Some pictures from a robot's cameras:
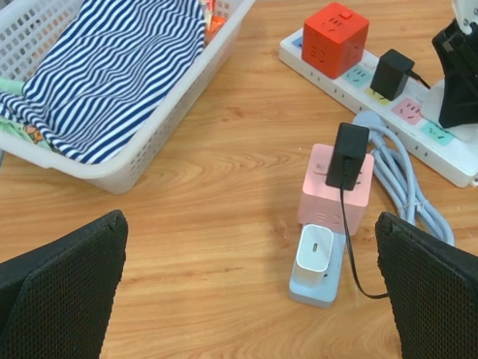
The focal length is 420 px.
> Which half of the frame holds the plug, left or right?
Right
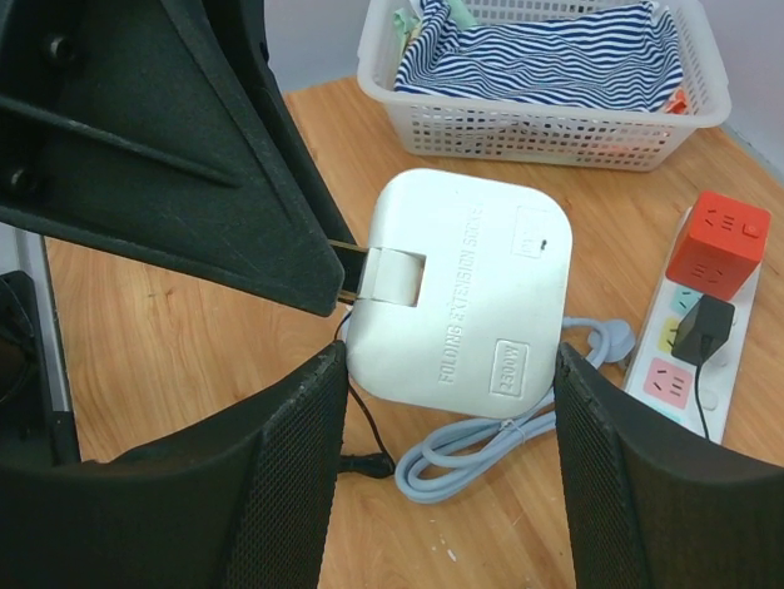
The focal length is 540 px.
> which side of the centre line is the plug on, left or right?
Right
